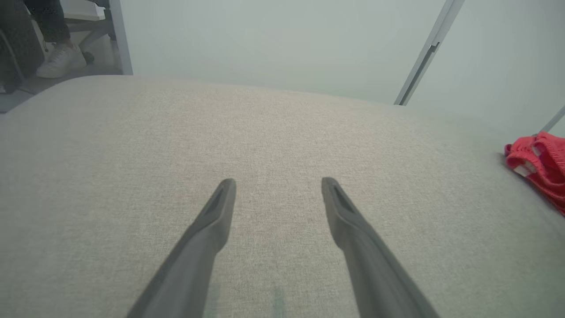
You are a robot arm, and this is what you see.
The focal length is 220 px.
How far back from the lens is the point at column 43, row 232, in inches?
6.0 in

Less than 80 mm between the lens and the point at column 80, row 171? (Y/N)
N

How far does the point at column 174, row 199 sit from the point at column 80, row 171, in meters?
0.096 m

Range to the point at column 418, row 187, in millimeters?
266 mm

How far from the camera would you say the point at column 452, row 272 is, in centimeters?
19.9 cm

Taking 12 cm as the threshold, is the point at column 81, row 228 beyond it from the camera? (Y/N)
Y

